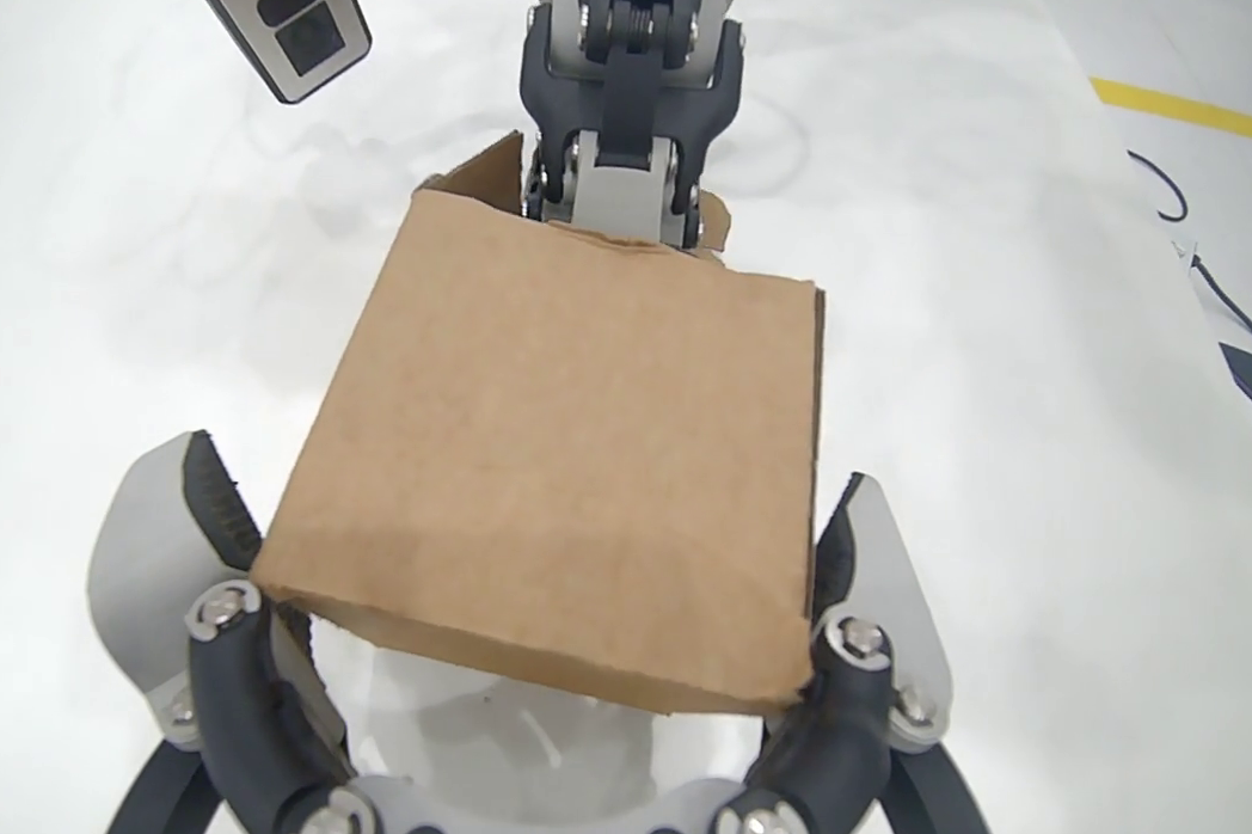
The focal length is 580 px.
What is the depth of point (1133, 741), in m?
0.16
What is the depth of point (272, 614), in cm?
8.0
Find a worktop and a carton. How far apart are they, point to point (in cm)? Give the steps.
Worktop: pixel (62, 313), depth ≈ 18.9 cm
Carton: pixel (552, 459), depth ≈ 9.1 cm
Offset across the image ≈ 17.5 cm
Depth offset = 18.9 - 9.1 = 9.8 cm
Distance = sqrt(offset across the image^2 + depth offset^2) = sqrt(17.5^2 + 9.8^2) = 20.1 cm
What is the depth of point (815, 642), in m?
0.08
